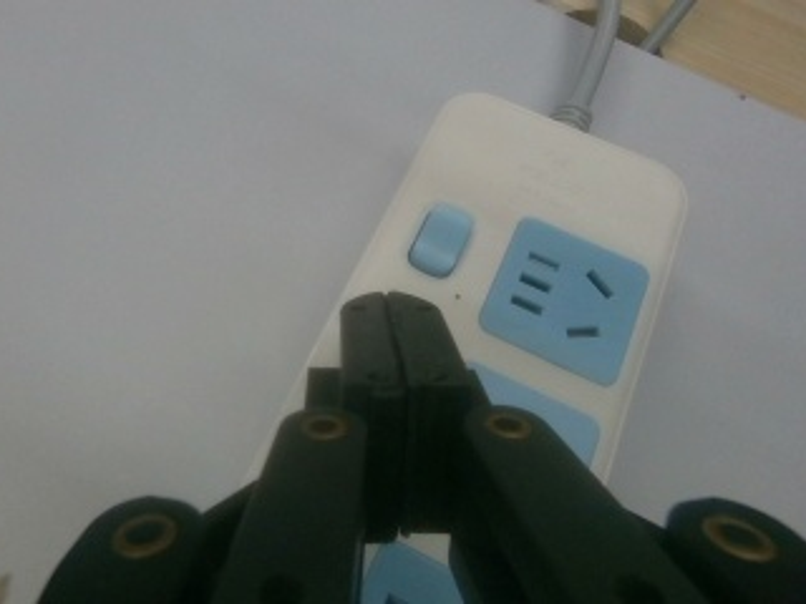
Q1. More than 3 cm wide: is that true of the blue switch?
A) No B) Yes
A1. A

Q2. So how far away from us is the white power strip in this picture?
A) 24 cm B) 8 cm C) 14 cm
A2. C

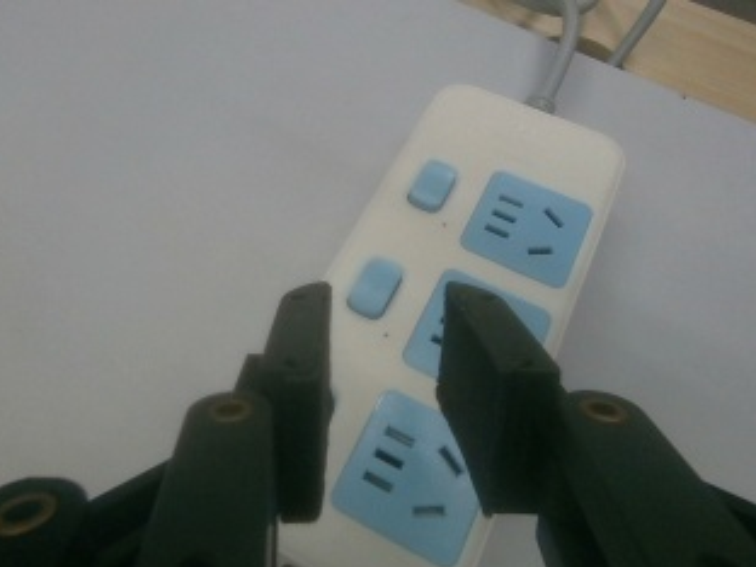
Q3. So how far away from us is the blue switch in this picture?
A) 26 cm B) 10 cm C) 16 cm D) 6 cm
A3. C

